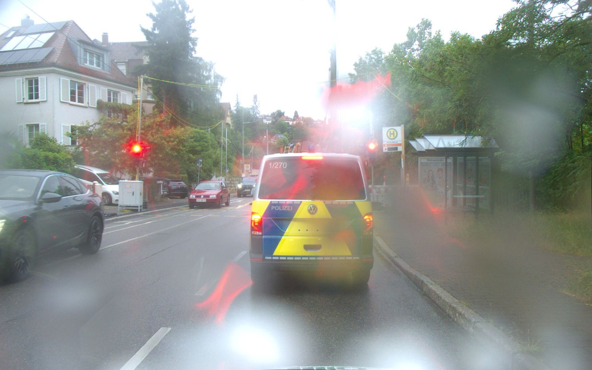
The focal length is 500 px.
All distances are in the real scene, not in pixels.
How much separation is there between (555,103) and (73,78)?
31381 millimetres

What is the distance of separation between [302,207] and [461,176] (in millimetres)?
13439

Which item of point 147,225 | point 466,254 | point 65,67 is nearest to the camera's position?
point 466,254

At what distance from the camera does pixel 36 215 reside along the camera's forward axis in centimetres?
773

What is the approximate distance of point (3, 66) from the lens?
34.7m

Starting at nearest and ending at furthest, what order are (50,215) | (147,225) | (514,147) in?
(50,215) → (147,225) → (514,147)

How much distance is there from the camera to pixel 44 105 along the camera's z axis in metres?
33.8

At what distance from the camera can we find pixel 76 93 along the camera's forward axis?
1502 inches

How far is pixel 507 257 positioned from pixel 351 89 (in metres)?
46.9

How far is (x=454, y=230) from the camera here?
13.0 meters

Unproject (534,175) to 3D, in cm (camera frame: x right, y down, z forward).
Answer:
(873, -24, 1864)

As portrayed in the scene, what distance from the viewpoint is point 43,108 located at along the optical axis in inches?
1332

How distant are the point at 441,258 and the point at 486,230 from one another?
3.32m

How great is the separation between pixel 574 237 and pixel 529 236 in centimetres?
88

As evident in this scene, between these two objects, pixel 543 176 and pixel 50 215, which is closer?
pixel 50 215

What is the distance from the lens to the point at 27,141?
3432cm

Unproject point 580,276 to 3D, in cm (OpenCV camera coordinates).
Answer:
(340, 109, 605)

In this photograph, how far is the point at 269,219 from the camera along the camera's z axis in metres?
7.03

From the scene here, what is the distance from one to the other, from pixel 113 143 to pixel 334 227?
24.5 m

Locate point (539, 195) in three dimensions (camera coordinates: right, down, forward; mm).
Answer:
(9713, 540, 20288)

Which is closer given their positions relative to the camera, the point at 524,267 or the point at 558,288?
the point at 558,288

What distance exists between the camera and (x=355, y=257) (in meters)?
7.01

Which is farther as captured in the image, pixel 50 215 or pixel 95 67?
pixel 95 67
